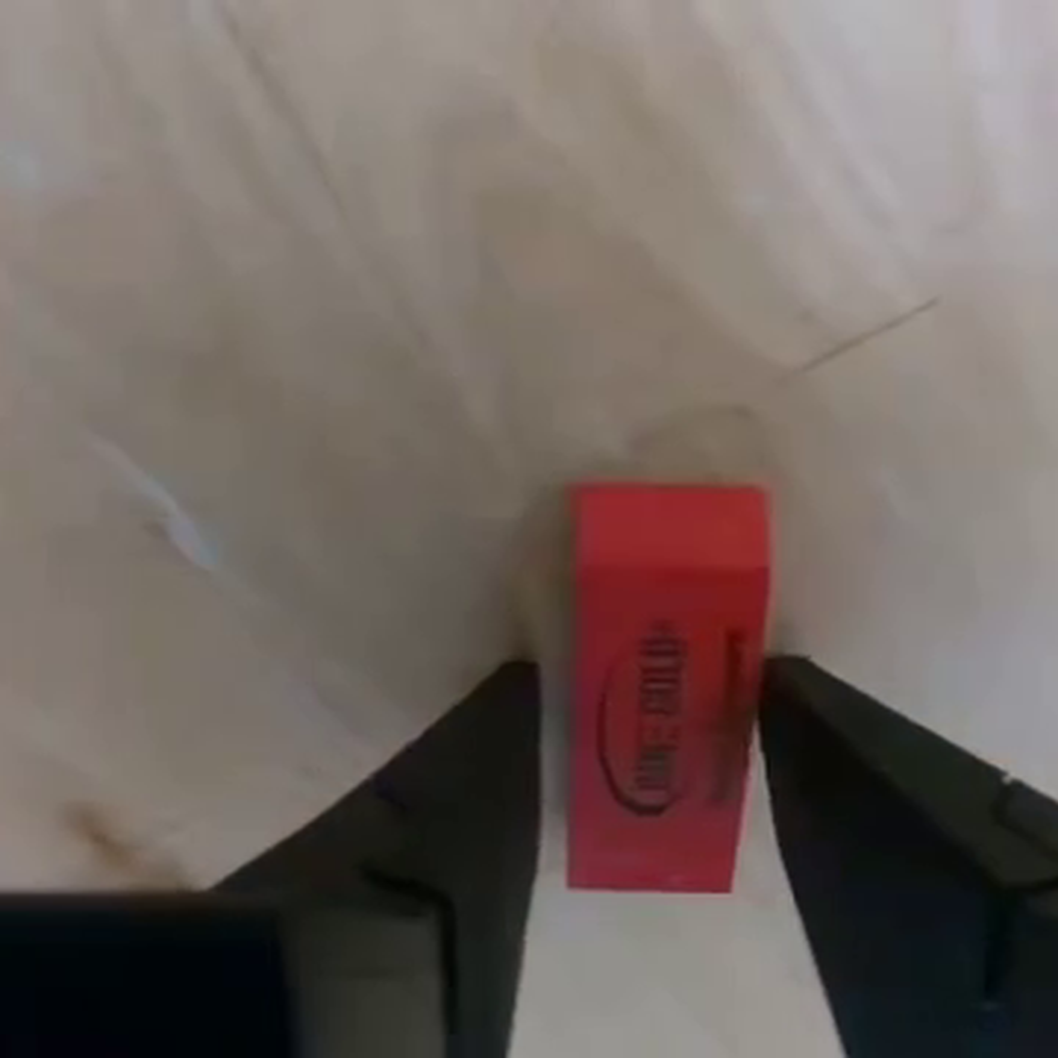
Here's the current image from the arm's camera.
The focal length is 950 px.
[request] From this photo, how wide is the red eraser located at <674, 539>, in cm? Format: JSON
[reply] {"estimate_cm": 1.8}
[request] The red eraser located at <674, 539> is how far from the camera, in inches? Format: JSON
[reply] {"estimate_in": 3.6}
